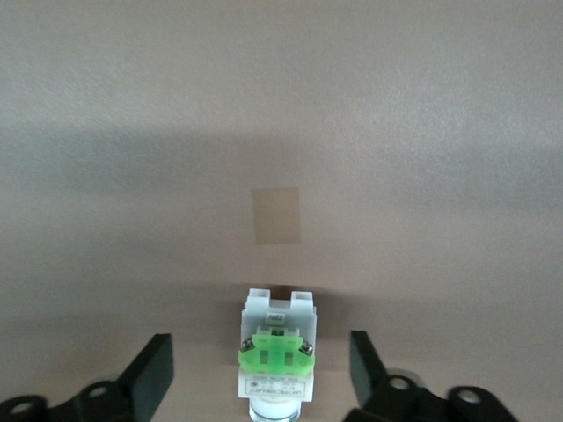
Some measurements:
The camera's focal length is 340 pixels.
(1) Give the two-axis move, ignoring depth, that centers the gripper on the red button. [mm]
Solution: 6mm right / 7mm down.
